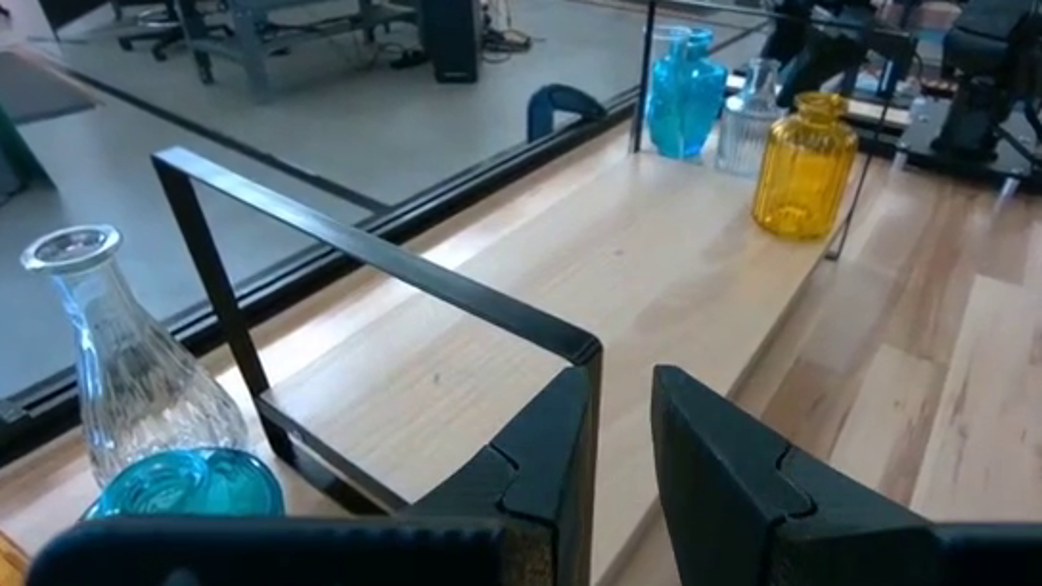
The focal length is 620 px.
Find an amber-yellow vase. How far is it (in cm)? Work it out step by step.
Position in the image: (811, 140)
Opposite edges: (789, 236), (825, 93)
Size in pixels = sqrt((825 - 789)^2 + (236 - 93)^2) = 147 px
Physical size: about 10.3 cm
Distance from the camera = focal length * physical size / size in pixels = 620 * 10.3 / 147 = 43.4 cm
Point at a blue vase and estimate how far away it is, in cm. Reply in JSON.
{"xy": [688, 79], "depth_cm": 63.1}
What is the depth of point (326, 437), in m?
0.295
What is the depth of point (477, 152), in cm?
288.0
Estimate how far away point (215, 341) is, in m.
0.414
